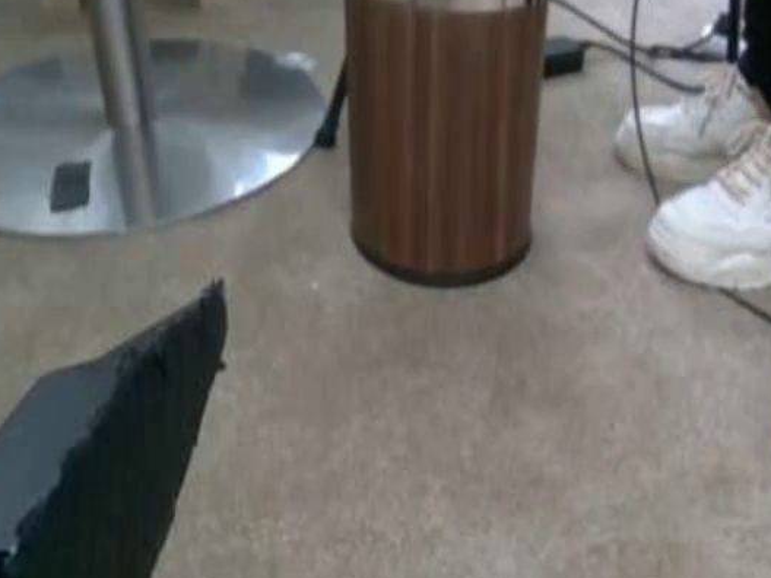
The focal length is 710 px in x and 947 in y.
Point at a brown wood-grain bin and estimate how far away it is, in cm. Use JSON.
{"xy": [443, 98], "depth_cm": 72.0}
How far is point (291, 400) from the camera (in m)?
0.669
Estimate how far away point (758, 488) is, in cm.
62.0
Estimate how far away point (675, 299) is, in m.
0.813
